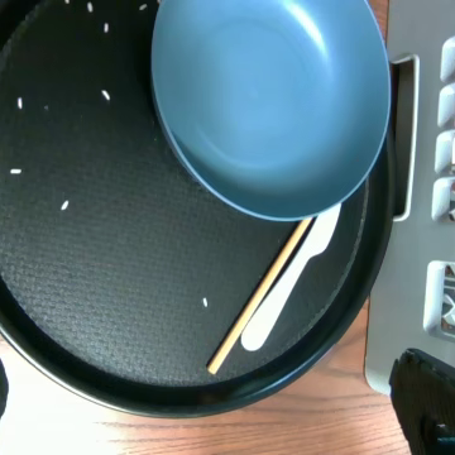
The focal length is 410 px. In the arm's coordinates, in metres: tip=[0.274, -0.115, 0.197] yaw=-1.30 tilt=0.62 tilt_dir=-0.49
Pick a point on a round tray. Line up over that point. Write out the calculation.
Round tray: pixel (114, 263)
Where the gripper would land: (67, 271)
Error right in the picture ≈ 0.032 m
Error up in the picture ≈ 0.005 m
Picture right, in the arm's axes = (cos(yaw), sin(yaw)) = (cos(-1.30), sin(-1.30)) = (0.267, -0.964)
Picture up, in the arm's axes = (-sin(yaw), cos(yaw)) = (0.964, 0.267)
Move = error right × picture right + error up × picture up = 0.032 × (0.267, -0.964) + 0.005 × (0.964, 0.267) = (0.013, -0.030) m
Goal = tip + move = (0.274, -0.115) + (0.013, -0.030) = (0.287, -0.145) m
Length of the move = √(0.013² + (-0.030)²) = 0.033 m
Lined up before moving (within 0.02 m)? 0.033 ≥ 0.02, so no
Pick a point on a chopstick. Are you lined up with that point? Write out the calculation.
Chopstick: pixel (243, 320)
Where the gripper would land: (67, 271)
Error right in the picture ≈ 0.137 m
Error up in the picture ≈ -0.045 m
Picture right, in the arm's axes = (cos(yaw), sin(yaw)) = (cos(-1.30), sin(-1.30)) = (0.267, -0.964)
Picture up, in the arm's axes = (-sin(yaw), cos(yaw)) = (0.964, 0.267)
Move = error right × picture right + error up × picture up = 0.137 × (0.267, -0.964) + (-0.045) × (0.964, 0.267) = (-0.007, -0.144) m
Goal = tip + move = (0.274, -0.115) + (-0.007, -0.144) = (0.267, -0.259) m
Length of the move = √((-0.007)² + (-0.144)²) = 0.144 m
Lined up (within 0.02 m)? 0.144 ≥ 0.02, so no
